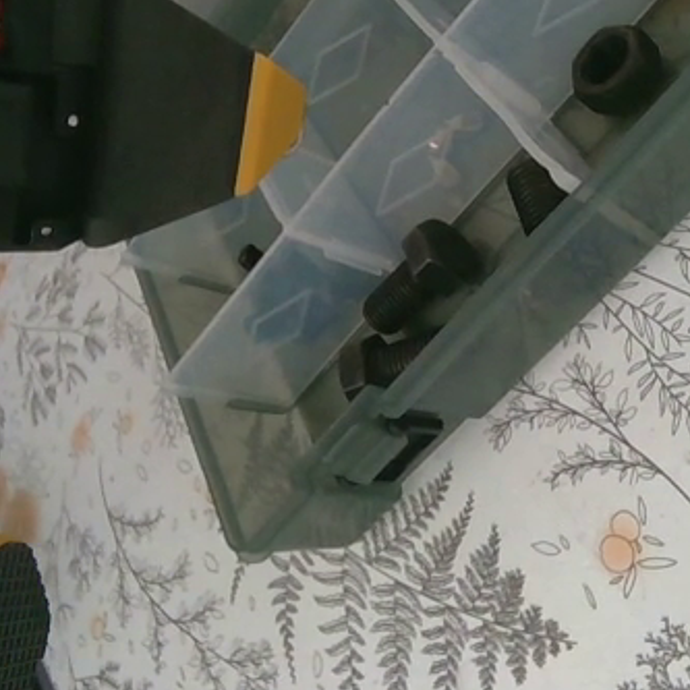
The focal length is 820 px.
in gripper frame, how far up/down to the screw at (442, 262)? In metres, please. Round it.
You'd move 0.04 metres down.
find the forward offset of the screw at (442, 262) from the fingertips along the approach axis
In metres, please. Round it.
It's 0.16 metres.
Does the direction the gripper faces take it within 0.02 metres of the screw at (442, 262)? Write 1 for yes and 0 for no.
0
